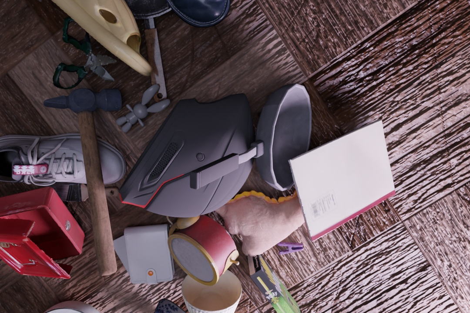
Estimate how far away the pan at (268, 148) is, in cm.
60.1
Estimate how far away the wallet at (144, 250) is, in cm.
79.2
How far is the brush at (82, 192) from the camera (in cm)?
78.2
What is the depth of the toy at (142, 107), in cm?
72.6
